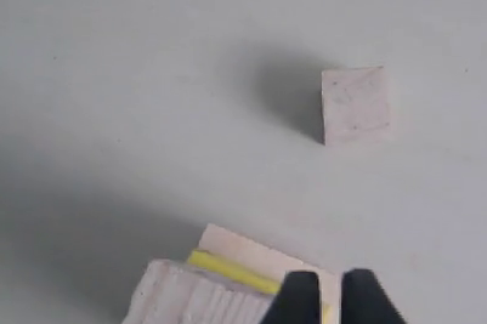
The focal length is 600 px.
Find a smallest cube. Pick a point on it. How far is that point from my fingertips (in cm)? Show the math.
Where the fingertips would meet: at (331, 316), depth ≈ 12.0 cm
Smallest cube: at (356, 104), depth ≈ 35.7 cm
Ahead = object depth - fingertip depth = 35.7 - 12.0 = 23.7 cm
Right of the fingertips ≈ 1.8 cm
Down from the fingertips ≈ -6.0 cm
Straight-line distance = sqrt(ahead^2 + right^2 + down^2) = sqrt(23.7^2 + 1.8^2 + (-6.0)^2) = 24.5 cm
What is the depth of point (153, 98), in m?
0.402
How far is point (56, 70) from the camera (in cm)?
40.9
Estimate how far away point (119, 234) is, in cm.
38.2
